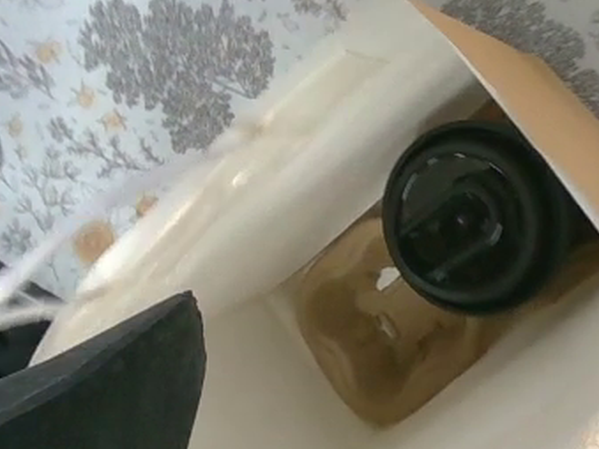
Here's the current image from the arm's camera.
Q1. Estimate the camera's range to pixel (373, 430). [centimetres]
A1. Pixel (373, 430) sits about 45.2 centimetres away.

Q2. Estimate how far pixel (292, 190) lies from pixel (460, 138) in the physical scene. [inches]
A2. I get 3.0 inches.

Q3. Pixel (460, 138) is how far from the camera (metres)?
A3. 0.330 metres or so.

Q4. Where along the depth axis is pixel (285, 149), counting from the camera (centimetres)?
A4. It's roughly 27.0 centimetres from the lens.

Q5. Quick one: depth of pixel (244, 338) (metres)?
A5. 0.425 metres or so.

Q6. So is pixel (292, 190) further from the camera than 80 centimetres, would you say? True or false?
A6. false

